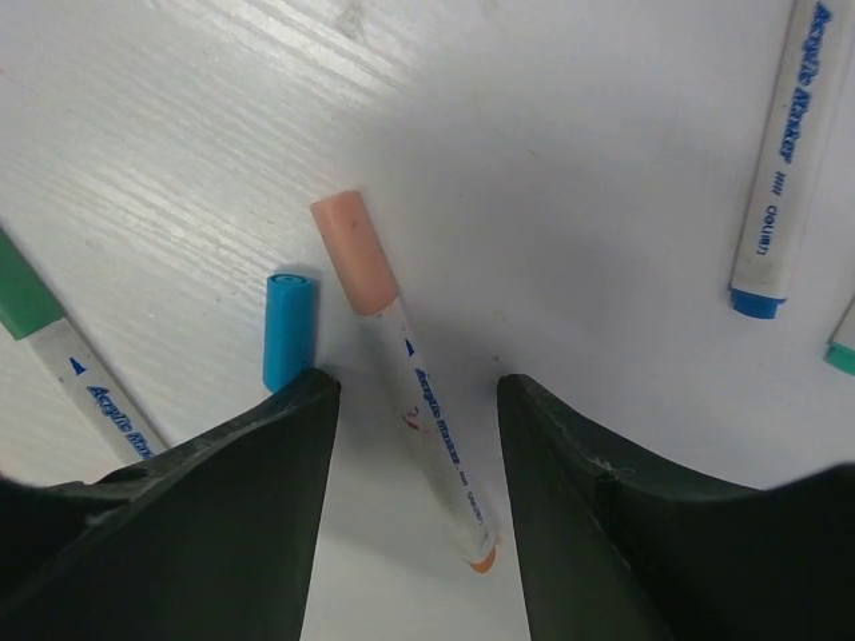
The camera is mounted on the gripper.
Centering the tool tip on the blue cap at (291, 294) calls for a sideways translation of 1.3 inches left.
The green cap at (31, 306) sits 4.1 inches from the gripper's fingertips.
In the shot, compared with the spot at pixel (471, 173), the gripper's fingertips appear lower.
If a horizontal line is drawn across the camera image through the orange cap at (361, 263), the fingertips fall below it.
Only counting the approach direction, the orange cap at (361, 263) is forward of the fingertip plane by 0.5 inches.
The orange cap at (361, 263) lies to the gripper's left.
